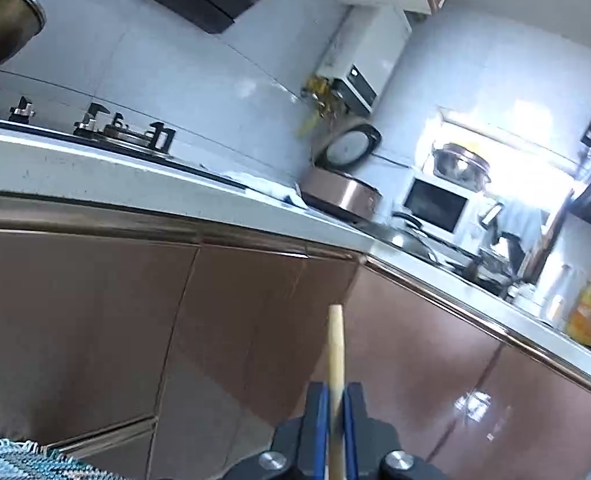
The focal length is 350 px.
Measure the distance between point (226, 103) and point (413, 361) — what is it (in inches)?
38.51

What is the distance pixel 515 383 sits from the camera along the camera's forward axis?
0.723 meters

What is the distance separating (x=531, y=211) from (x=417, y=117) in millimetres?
713

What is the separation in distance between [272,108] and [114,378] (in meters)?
1.090

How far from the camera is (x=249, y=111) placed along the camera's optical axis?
118.1 centimetres

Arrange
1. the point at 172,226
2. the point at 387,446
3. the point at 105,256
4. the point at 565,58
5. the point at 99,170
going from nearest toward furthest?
the point at 387,446 → the point at 99,170 → the point at 105,256 → the point at 172,226 → the point at 565,58

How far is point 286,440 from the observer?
0.087m

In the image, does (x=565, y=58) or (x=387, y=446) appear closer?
(x=387, y=446)

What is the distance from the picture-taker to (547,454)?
2.084 ft

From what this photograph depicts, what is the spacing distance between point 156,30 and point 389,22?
3.239 ft

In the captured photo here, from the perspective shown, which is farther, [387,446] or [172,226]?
[172,226]

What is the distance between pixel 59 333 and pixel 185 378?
0.276 m

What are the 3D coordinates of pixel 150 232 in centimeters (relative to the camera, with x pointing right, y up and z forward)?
(-17.3, 1.3, 39.7)

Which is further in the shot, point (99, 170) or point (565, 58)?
point (565, 58)

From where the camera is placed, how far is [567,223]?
3.704ft

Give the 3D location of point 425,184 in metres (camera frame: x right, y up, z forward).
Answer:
(0.554, 0.257, 1.448)

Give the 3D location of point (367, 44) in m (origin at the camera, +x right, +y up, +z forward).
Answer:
(0.263, 0.814, 1.263)

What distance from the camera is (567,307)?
1.050 metres

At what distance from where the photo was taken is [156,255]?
0.416m

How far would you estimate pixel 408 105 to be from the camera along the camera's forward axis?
5.065ft

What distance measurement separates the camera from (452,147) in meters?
1.383

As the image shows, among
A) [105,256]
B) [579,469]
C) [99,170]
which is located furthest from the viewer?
[579,469]

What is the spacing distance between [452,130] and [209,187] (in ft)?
4.717
